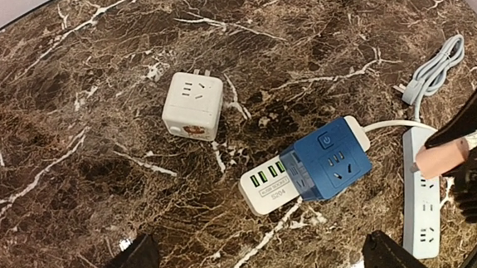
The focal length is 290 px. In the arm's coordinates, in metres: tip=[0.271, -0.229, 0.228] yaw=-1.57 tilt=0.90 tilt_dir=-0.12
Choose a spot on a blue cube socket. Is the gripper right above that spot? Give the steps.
Blue cube socket: pixel (327, 159)
Spot straight below the gripper: (235, 240)
Error right in the picture ≈ 0.075 m
Error up in the picture ≈ 0.070 m
Picture right, in the arm's axes = (cos(yaw), sin(yaw)) = (cos(-1.57), sin(-1.57)) = (0.001, -1.000)
Picture up, in the arm's axes = (-sin(yaw), cos(yaw)) = (1.000, 0.001)
Move = error right * picture right + error up * picture up = 0.075 * (0.001, -1.000) + 0.070 * (1.000, 0.001) = (0.070, -0.075) m
Target = tip + move = (0.271, -0.229) + (0.070, -0.075) = (0.341, -0.304) m
Distance to move = sqrt(0.070^2 + (-0.075)^2) = 0.103 m
Lined up (within 0.02 m)? 0.103 >= 0.02, so no
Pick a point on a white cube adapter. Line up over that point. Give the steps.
White cube adapter: pixel (194, 99)
Spot straight below the gripper: (235, 240)
Error right in the picture ≈ -0.047 m
Error up in the picture ≈ 0.140 m
Picture right, in the arm's axes = (cos(yaw), sin(yaw)) = (cos(-1.57), sin(-1.57)) = (0.001, -1.000)
Picture up, in the arm's axes = (-sin(yaw), cos(yaw)) = (1.000, 0.001)
Move = error right * picture right + error up * picture up = -0.047 * (0.001, -1.000) + 0.140 * (1.000, 0.001) = (0.140, 0.047) m
Target = tip + move = (0.271, -0.229) + (0.140, 0.047) = (0.411, -0.182) m
Distance to move = sqrt(0.140^2 + 0.047^2) = 0.148 m
Lined up before the move (within 0.02 m)? 0.148 >= 0.02, so no
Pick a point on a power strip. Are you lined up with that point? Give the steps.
Power strip: pixel (421, 191)
Spot straight below the gripper: (235, 240)
Error right in the picture ≈ 0.227 m
Error up in the picture ≈ 0.041 m
Picture right, in the arm's axes = (cos(yaw), sin(yaw)) = (cos(-1.57), sin(-1.57)) = (0.001, -1.000)
Picture up, in the arm's axes = (-sin(yaw), cos(yaw)) = (1.000, 0.001)
Move = error right * picture right + error up * picture up = 0.227 * (0.001, -1.000) + 0.041 * (1.000, 0.001) = (0.041, -0.227) m
Target = tip + move = (0.271, -0.229) + (0.041, -0.227) = (0.312, -0.456) m
Distance to move = sqrt(0.041^2 + (-0.227)^2) = 0.231 m
Lined up (within 0.02 m)? 0.231 >= 0.02, so no
